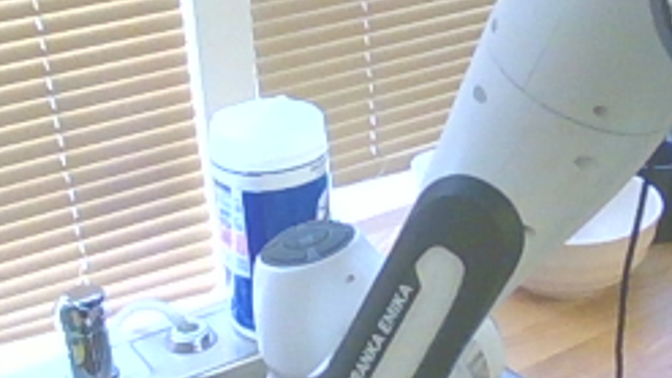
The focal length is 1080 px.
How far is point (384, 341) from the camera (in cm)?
59.2
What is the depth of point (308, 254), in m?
0.720
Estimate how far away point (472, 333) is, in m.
0.572
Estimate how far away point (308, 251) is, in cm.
72.2
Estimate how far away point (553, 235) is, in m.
0.560
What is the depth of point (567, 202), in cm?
55.2
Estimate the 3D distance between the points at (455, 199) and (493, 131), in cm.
4.0
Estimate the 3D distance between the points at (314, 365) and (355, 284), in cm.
6.8
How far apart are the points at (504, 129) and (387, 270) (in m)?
0.100
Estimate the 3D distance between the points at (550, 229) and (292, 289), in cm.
21.8
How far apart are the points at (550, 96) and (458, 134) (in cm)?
5.7
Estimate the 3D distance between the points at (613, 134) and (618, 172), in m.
0.028
